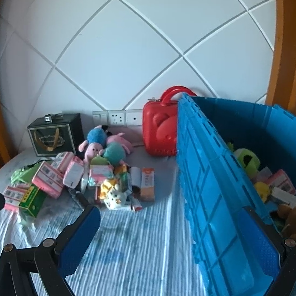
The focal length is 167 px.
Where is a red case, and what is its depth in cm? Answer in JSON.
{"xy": [160, 133], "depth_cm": 64.1}
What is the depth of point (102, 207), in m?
0.494
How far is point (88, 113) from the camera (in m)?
0.707
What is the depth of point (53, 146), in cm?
63.5
